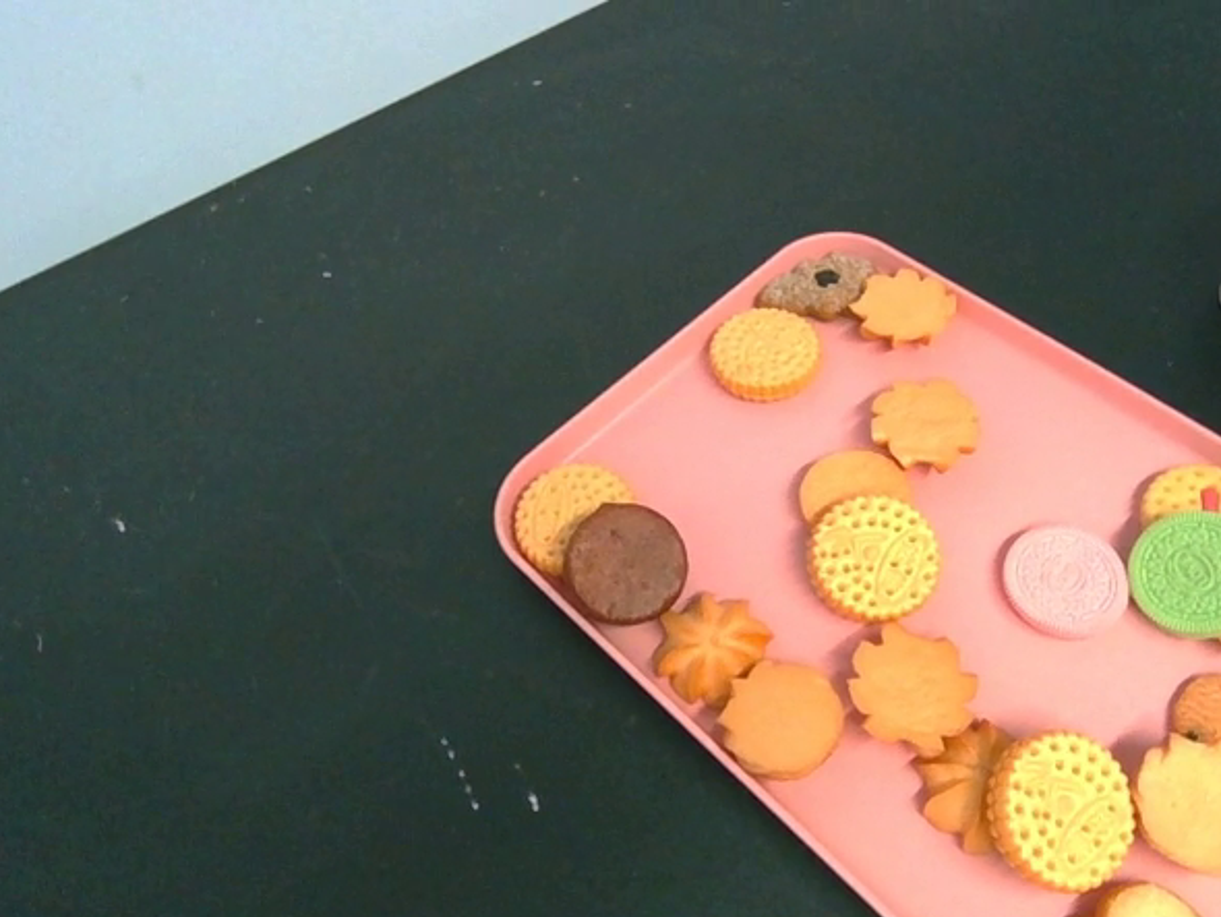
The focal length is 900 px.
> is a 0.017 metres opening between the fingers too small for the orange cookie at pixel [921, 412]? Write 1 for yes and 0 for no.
1
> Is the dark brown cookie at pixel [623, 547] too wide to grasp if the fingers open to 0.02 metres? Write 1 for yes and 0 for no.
1
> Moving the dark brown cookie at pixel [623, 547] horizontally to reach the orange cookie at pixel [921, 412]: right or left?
right
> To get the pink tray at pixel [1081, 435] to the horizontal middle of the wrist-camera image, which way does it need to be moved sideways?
left
